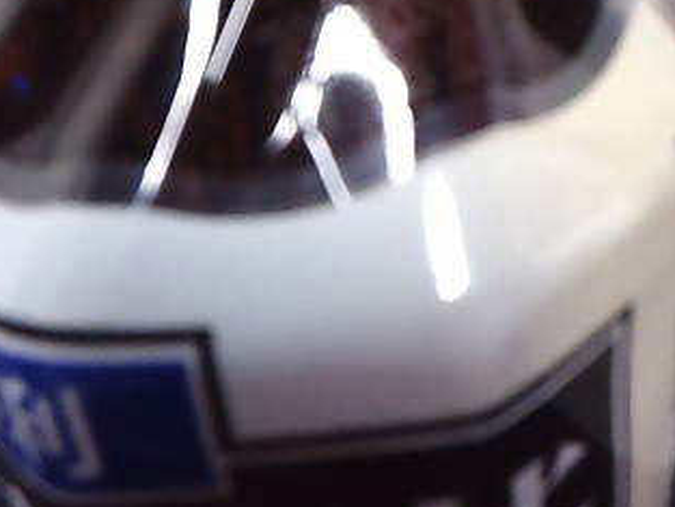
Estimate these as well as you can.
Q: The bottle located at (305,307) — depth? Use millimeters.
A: The camera is 48 millimeters from the bottle located at (305,307).
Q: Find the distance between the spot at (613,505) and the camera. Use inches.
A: Maybe 2.6 inches.
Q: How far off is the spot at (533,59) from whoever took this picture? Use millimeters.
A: 59 millimeters from the camera.
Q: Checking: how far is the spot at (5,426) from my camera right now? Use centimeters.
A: That's 5.6 centimeters.
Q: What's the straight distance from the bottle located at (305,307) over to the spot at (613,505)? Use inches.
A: I get 1.2 inches.
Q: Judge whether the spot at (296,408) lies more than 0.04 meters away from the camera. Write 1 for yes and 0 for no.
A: 1
